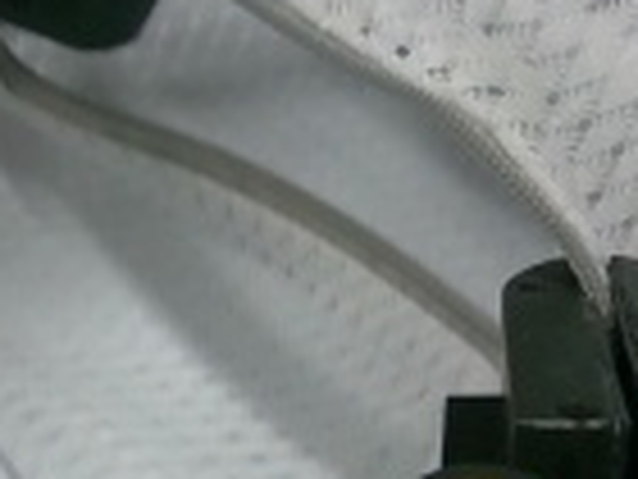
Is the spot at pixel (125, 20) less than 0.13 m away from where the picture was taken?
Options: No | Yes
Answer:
No
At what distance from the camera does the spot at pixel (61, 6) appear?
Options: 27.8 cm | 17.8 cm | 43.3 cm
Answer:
17.8 cm
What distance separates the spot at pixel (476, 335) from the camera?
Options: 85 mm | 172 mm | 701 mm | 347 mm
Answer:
172 mm
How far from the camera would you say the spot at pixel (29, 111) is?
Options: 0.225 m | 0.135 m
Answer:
0.225 m
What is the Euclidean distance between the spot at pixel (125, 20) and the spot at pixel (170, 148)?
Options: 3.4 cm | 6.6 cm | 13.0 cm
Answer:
3.4 cm
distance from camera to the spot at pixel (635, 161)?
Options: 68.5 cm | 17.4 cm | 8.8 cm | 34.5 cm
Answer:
17.4 cm
